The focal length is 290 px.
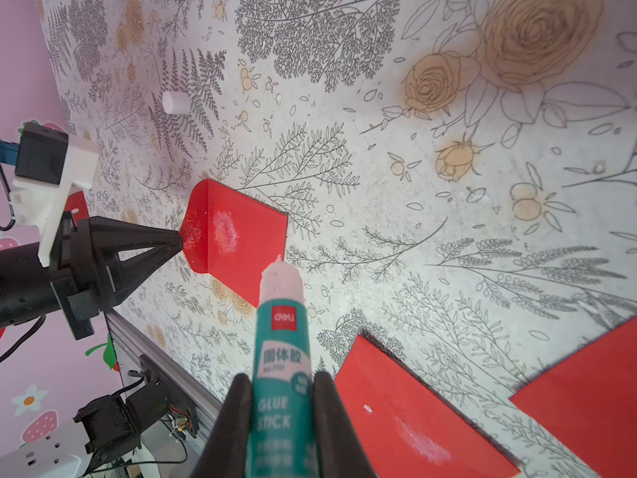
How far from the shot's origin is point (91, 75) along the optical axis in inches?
15.50

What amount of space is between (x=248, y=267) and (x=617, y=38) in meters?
0.27

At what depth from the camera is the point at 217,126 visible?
0.27 meters

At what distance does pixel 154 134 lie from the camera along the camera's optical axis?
1.096 ft

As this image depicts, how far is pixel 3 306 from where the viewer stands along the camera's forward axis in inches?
7.73

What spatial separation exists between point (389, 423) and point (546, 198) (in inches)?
7.30

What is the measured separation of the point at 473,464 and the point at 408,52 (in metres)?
0.24

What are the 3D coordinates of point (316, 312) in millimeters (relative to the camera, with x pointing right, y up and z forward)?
(-4, -59, 256)

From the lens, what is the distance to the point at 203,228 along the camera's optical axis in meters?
0.31

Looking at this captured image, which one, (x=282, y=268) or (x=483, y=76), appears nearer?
(x=282, y=268)

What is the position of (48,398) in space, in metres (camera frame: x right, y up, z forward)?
(-0.654, -0.361, 0.626)

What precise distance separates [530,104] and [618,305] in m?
0.09

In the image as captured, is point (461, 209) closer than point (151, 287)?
Yes

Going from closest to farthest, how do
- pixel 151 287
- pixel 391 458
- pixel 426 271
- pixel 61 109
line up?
1. pixel 426 271
2. pixel 391 458
3. pixel 151 287
4. pixel 61 109

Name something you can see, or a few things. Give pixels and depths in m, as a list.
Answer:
- uncapped glue stick [277, 332]: 0.096 m

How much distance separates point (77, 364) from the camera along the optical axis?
0.67 m

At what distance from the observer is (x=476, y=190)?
0.537ft

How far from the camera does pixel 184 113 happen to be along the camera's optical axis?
0.28m
